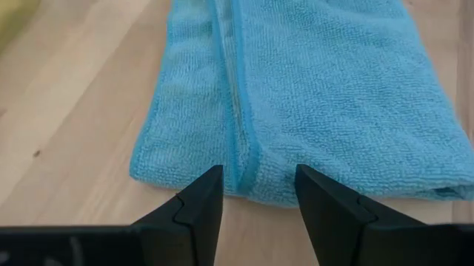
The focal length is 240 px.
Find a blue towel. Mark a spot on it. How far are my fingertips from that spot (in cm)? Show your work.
Where the fingertips would meet: at (261, 177), depth ≈ 11.0 cm
Blue towel: at (298, 84), depth ≈ 14.0 cm
Forward = object depth − fingertip depth = 14.0 − 11.0 = 3.0 cm
Right of the fingertips ≈ 2.5 cm
Down from the fingertips ≈ -4.9 cm
Distance = √(forward² + right² + down²) = √(3.0² + 2.5² + (-4.9)²) = 6.3 cm
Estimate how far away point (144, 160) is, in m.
0.13
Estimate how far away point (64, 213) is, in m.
0.14
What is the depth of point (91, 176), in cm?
14.3
